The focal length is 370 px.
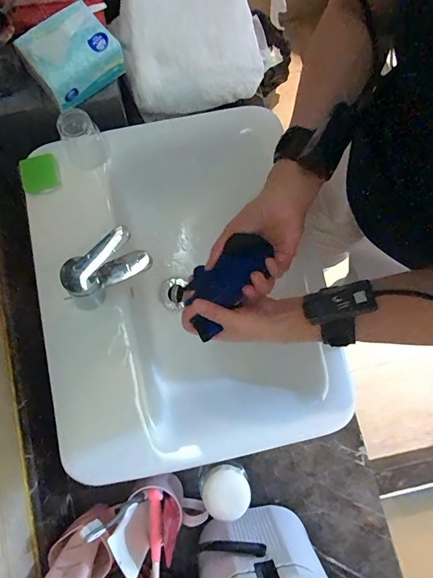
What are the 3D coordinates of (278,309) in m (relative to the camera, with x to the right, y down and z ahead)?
(0.073, 0.024, 0.437)

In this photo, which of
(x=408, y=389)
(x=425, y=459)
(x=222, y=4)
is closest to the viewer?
(x=222, y=4)

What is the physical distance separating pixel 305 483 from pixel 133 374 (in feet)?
1.122

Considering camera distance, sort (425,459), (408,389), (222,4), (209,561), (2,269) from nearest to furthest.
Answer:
(209,561) < (2,269) < (222,4) < (425,459) < (408,389)

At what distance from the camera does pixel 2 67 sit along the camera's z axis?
0.536 meters

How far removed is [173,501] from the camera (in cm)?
52.6

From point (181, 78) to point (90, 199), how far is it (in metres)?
0.270

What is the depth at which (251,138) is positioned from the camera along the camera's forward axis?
2.095ft

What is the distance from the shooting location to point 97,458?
1.695 feet

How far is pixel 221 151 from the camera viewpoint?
0.640 metres

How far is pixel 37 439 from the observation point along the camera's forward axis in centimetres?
53.7

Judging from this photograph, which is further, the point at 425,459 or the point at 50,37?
the point at 425,459

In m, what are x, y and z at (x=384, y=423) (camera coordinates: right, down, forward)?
(0.564, 0.451, 1.259)

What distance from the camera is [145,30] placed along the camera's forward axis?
615mm

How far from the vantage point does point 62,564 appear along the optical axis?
45.7cm

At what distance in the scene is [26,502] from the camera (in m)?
0.496

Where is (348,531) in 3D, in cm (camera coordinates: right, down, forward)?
(21.5, 39.5, 61.0)

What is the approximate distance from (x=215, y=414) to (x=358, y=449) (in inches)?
10.48

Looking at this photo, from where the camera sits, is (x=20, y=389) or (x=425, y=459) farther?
(x=425, y=459)

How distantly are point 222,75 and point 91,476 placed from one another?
2.253ft

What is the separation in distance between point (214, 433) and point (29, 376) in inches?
11.55

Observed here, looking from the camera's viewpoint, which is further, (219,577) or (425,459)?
(425,459)

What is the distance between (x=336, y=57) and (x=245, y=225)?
204 millimetres
